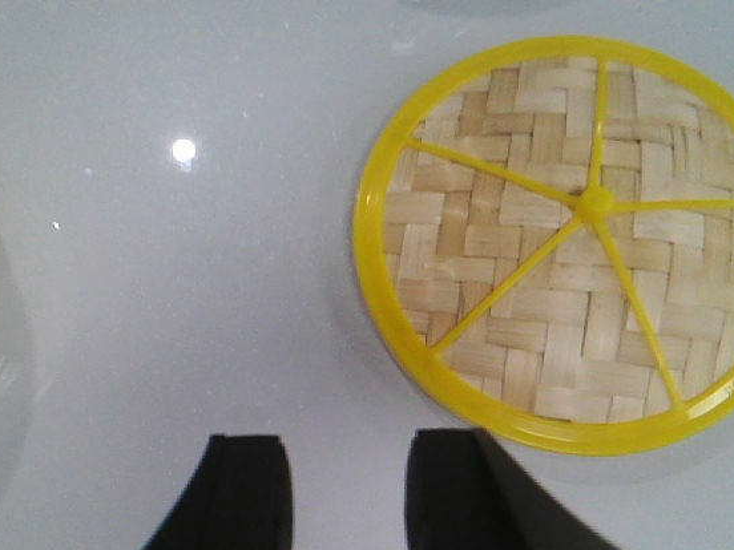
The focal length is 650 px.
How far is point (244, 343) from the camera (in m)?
0.342
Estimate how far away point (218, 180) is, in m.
0.366
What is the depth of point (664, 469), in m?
0.316
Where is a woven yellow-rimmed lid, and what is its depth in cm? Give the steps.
Location: (563, 206)
Edges: (561, 37), (561, 451)
Size in the image = 451 - 37 = 414 px
Real size ≈ 21.7 cm
Distance = focal length · real size / size in the image = 650 · 21.7 / 414 = 34.1 cm
